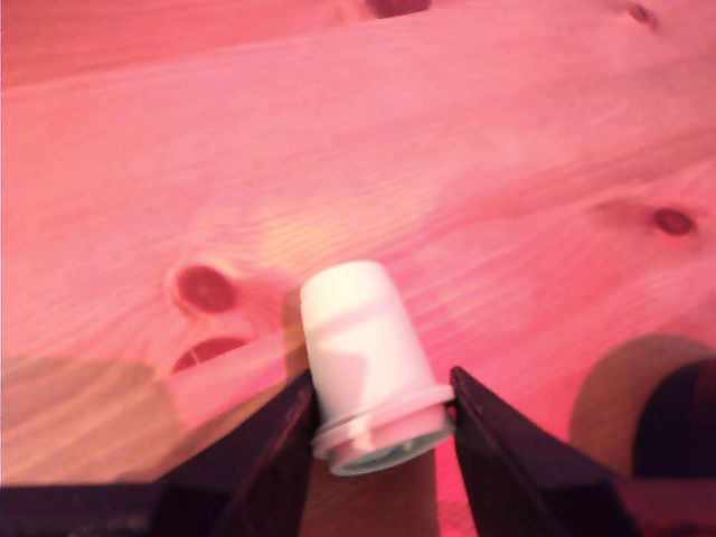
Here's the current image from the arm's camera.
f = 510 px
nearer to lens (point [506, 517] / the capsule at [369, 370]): Point [506, 517].
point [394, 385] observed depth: 4.2 inches.
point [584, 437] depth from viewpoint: 5.9 inches.
